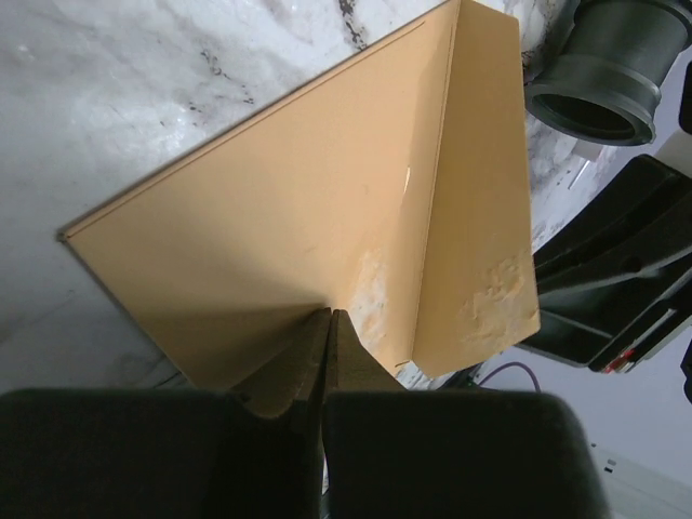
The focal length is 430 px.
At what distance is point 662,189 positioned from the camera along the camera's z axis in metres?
0.20

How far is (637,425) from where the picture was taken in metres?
0.74

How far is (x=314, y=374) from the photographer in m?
0.09

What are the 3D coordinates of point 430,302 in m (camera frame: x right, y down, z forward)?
(0.040, 0.018, 0.208)

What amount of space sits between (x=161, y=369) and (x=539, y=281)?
171 millimetres

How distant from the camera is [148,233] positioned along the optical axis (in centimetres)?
7.7

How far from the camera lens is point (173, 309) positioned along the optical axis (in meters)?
0.09

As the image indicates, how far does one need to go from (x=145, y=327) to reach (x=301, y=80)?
0.198 feet

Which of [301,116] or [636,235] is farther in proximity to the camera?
[636,235]

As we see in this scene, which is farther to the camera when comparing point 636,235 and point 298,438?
point 636,235

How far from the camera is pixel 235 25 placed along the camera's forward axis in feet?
0.23

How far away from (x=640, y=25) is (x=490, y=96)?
0.253 ft

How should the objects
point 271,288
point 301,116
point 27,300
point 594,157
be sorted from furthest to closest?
1. point 594,157
2. point 271,288
3. point 301,116
4. point 27,300

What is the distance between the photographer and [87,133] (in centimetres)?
6.1

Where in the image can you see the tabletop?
(130, 87)

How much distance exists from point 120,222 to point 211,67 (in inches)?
1.19

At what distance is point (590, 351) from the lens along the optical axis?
0.22m

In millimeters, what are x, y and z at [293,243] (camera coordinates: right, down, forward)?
(-15, -5, 112)
